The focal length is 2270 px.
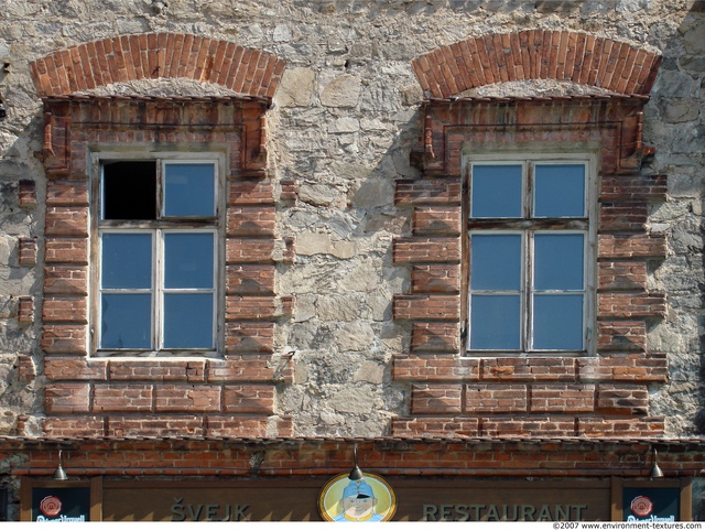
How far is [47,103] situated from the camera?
1760cm

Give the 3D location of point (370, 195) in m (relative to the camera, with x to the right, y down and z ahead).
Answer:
(0.14, -0.54, 17.66)

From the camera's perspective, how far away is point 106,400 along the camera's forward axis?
17.3 meters

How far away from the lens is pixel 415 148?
17642 mm

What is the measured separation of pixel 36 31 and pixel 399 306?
364 centimetres

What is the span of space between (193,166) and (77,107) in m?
1.02

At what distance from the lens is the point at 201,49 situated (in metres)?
17.9

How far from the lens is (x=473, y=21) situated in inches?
705

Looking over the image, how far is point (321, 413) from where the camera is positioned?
1733 cm

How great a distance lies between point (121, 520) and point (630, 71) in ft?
17.1

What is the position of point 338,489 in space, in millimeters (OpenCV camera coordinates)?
(-104, 1691, 17100)

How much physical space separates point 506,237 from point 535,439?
175 cm

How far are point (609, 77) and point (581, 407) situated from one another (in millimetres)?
2595

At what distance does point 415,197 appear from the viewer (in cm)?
1760

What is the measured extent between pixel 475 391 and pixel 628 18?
10.5 ft

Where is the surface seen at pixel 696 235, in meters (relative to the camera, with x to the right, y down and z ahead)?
(2.64, -0.23, 17.43)

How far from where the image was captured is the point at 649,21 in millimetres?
17792

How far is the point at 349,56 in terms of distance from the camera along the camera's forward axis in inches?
704
